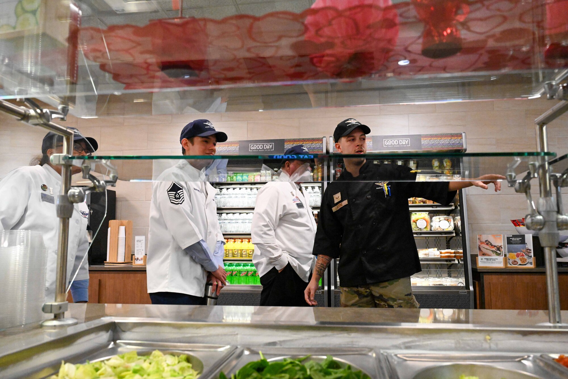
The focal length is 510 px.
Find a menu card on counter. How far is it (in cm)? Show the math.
Position in the image: (490, 251)
Edge pixels: (488, 234), (493, 267)
Span in the image = sqrt((493 - 488)^2 + (267 - 234)^2) = 33 px
Real span: about 24.4 cm
Depth = focal length * real span / span in the image = 510 * 24.4 / 33 = 377.1 cm
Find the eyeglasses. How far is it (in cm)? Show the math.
Position in the image: (79, 149)
Edge pixels: (58, 144), (92, 152)
Span in the image = sqrt((92 - 58)^2 + (152 - 144)^2) = 35 px
Real span: about 14.0 cm
Depth = focal length * real span / span in the image = 510 * 14.0 / 35 = 204.0 cm
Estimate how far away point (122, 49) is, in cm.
136.8
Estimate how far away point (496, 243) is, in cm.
373.6
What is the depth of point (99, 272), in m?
4.130
